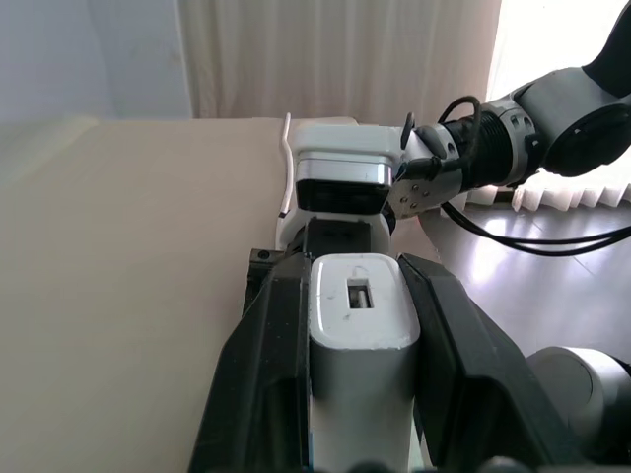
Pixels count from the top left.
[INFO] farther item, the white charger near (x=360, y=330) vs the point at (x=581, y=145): the point at (x=581, y=145)
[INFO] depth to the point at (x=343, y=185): 17 cm
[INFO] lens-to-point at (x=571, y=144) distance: 28 cm
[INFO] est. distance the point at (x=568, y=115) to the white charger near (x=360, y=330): 28 cm
